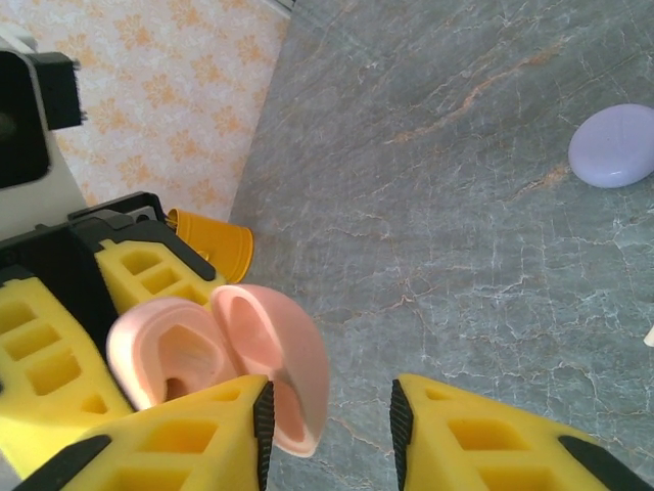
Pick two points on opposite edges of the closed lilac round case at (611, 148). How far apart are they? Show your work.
Physical size ≈ 4.8 cm
Opposite edges: (611, 106), (611, 187)
Apparent size = 187 − 106 = 81 px
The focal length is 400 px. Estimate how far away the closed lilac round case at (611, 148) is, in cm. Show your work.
Depth = focal length × physical size ÷ apparent size = 400 × 4.8 ÷ 81 = 23.7 cm
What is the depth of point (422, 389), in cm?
8.1
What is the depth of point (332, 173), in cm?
48.3
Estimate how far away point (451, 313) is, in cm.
30.9
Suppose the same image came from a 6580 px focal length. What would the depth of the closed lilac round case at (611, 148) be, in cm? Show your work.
Depth = focal length × physical size ÷ apparent size = 6580 × 4.8 ÷ 81 = 389.9 cm
